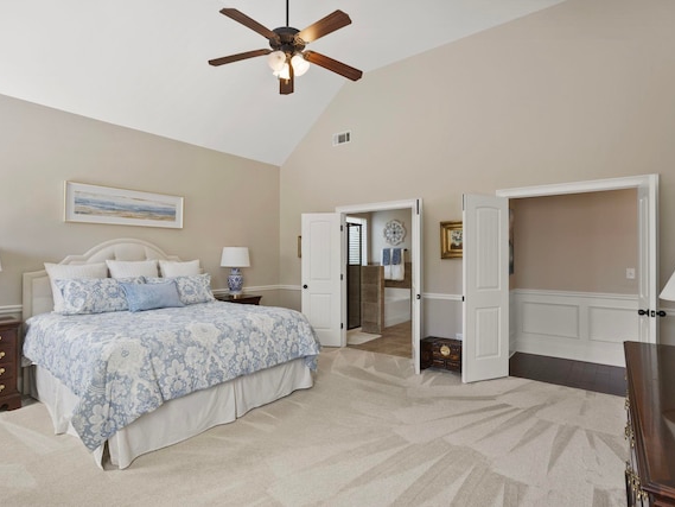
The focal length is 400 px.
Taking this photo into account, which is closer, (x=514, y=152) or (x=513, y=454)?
(x=513, y=454)

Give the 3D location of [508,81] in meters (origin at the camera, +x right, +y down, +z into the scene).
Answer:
(1.95, -1.97, 4.56)

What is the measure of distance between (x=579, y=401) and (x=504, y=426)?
104cm

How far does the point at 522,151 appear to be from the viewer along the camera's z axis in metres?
4.49

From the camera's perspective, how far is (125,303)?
3884mm

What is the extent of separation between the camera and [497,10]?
14.4 ft

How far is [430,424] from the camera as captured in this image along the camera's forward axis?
317 centimetres

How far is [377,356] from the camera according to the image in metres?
5.31

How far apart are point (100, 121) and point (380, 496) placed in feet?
15.4

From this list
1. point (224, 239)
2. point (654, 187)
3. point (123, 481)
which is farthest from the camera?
point (224, 239)

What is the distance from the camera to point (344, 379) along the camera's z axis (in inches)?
170

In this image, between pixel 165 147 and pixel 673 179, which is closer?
pixel 673 179

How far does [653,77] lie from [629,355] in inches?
125

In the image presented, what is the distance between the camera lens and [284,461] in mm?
2595

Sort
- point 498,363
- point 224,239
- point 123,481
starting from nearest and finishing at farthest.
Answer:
point 123,481
point 498,363
point 224,239

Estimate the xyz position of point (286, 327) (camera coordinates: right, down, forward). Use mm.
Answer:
(-486, 698, 3741)

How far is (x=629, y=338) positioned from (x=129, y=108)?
6.52 meters

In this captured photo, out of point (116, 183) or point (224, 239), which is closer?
point (116, 183)

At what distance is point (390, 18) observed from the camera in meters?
4.46

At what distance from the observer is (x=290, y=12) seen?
407 centimetres

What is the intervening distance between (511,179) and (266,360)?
3350 mm

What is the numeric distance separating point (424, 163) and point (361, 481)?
393 cm

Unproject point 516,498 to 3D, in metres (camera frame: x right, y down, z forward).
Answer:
(1.00, 1.36, 2.22)
